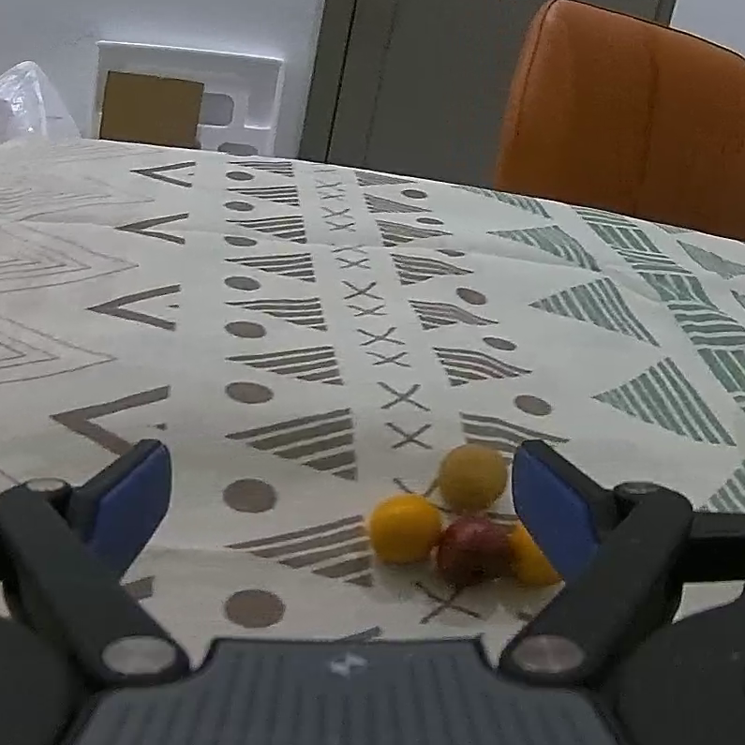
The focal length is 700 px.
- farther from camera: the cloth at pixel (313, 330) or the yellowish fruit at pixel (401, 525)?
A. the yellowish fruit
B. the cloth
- B.
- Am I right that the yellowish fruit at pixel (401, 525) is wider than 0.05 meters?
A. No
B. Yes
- A.
